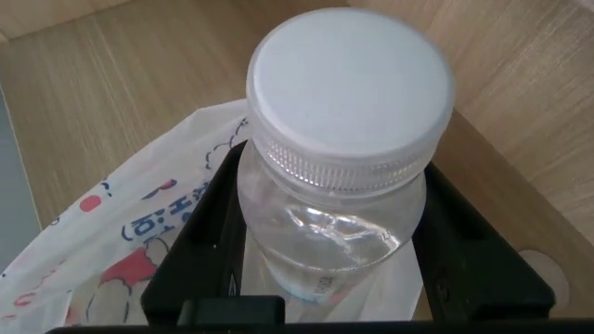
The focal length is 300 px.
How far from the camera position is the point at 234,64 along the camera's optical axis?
1.241 feet

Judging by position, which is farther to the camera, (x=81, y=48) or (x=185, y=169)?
(x=81, y=48)

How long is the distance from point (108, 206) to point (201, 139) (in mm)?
80

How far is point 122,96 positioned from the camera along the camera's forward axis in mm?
357

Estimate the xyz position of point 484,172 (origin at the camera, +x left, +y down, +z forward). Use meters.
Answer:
(-0.204, 0.008, 0.328)

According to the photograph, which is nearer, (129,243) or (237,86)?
(129,243)

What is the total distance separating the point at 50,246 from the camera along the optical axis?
0.582 feet

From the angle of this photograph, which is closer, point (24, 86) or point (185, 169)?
point (185, 169)

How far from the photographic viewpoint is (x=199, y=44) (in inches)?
15.43

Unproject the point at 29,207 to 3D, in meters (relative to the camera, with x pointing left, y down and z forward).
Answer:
(0.268, 0.042, 0.300)

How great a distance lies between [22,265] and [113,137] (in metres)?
0.194

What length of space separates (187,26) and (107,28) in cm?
10.8

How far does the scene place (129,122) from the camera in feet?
1.123

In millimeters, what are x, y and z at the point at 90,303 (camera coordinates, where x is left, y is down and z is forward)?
(181, 122, 263)

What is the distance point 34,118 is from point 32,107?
17mm

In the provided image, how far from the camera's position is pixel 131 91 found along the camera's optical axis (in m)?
0.360

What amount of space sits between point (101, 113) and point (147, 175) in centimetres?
18.8

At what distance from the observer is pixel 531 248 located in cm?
29.6

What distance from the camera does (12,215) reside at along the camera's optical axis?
29.6 centimetres

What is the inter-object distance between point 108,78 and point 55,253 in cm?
25.8

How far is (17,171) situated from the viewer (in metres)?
0.317
